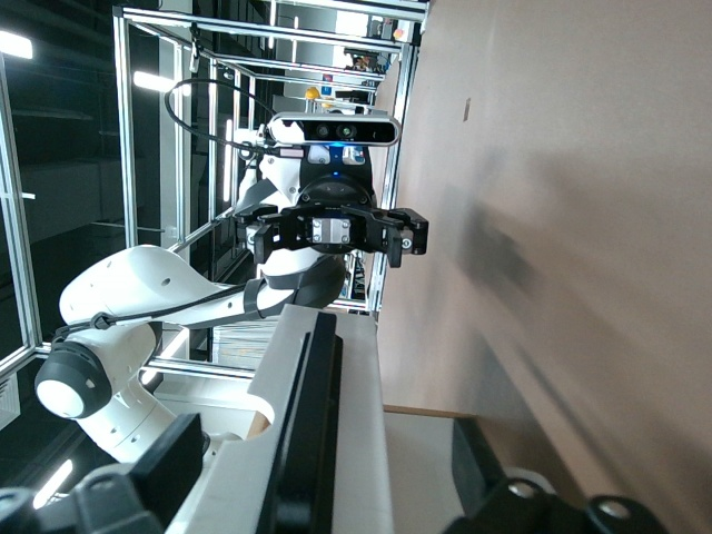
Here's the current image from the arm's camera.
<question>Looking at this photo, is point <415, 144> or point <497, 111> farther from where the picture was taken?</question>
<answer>point <415, 144></answer>
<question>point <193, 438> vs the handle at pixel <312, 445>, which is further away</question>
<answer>the handle at pixel <312, 445></answer>
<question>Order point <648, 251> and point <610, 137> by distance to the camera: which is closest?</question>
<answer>point <648, 251></answer>
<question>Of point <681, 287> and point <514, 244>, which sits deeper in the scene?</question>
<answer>point <514, 244></answer>
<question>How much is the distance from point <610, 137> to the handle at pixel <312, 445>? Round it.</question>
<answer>9 inches</answer>
